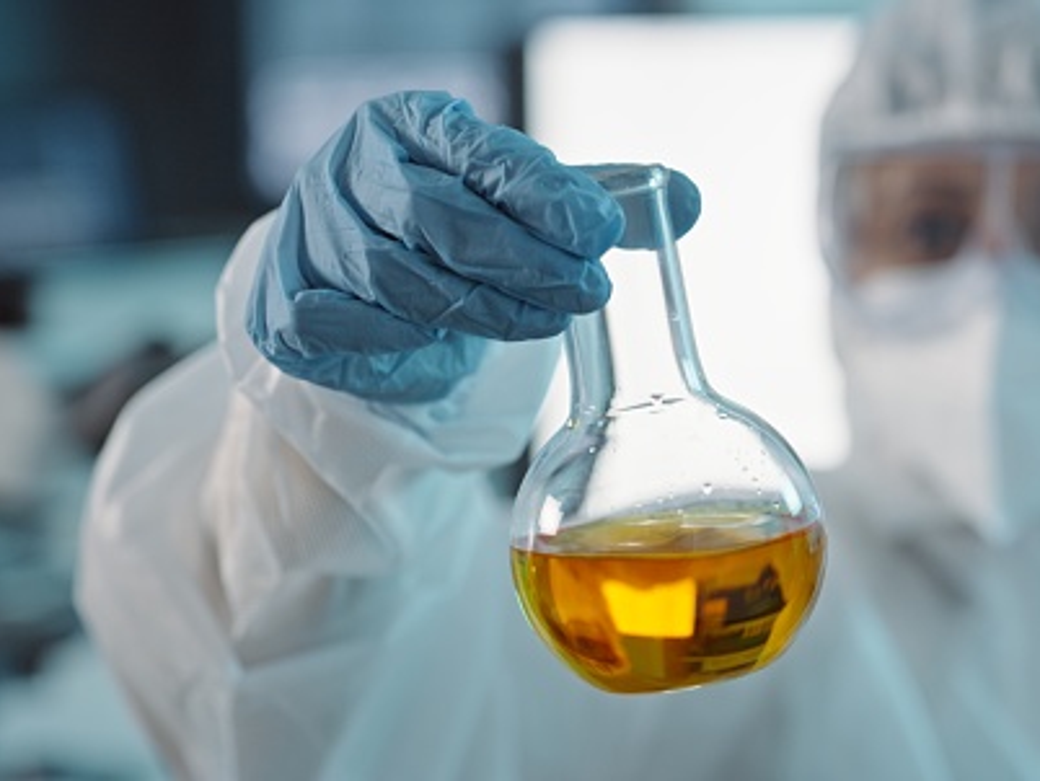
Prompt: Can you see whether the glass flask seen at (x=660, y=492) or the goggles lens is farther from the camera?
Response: goggles lens

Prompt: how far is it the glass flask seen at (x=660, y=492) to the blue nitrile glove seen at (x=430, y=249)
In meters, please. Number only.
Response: 0.11

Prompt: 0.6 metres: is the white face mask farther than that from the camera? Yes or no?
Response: Yes

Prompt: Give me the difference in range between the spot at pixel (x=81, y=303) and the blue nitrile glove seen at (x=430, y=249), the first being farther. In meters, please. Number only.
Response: 0.78

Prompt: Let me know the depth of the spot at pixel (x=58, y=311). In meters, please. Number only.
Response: 1.71

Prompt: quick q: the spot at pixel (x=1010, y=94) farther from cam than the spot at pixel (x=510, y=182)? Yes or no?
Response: Yes

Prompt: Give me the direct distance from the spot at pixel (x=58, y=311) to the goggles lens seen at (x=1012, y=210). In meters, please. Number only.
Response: 0.65

